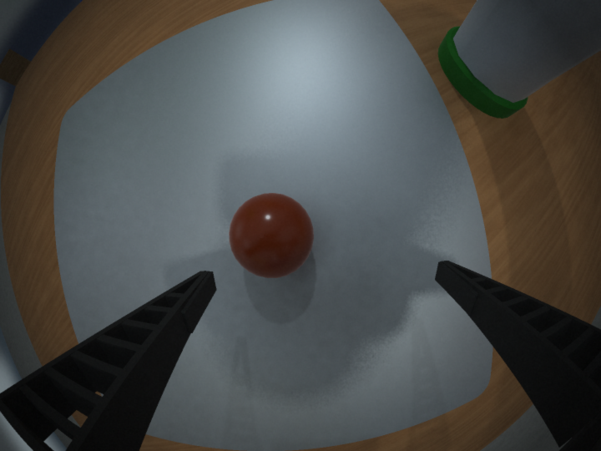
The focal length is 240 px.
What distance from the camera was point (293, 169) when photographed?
0.140 meters

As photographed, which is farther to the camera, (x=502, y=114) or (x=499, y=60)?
(x=502, y=114)

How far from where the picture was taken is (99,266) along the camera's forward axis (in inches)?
5.90

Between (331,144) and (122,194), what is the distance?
0.541 ft

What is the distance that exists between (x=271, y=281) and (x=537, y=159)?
24.8cm

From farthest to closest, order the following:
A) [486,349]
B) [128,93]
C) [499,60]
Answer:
[128,93] > [486,349] > [499,60]

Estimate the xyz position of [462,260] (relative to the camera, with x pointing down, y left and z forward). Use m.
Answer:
(0.023, -0.108, 0.130)

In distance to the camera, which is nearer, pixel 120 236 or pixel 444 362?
pixel 444 362

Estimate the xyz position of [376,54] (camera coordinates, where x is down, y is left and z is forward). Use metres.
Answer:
(-0.130, -0.058, 0.140)

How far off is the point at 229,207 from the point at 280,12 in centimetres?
17.9

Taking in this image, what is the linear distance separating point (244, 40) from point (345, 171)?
142mm

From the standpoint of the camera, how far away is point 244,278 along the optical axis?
0.140 meters

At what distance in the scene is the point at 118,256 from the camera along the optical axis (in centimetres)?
14.8

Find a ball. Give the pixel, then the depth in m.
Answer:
(271, 235), 0.097 m

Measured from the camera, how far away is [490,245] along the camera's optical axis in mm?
130

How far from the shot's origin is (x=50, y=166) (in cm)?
16.6

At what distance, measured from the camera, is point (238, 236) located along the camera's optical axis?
0.330ft

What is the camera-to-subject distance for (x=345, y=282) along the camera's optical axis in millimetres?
135
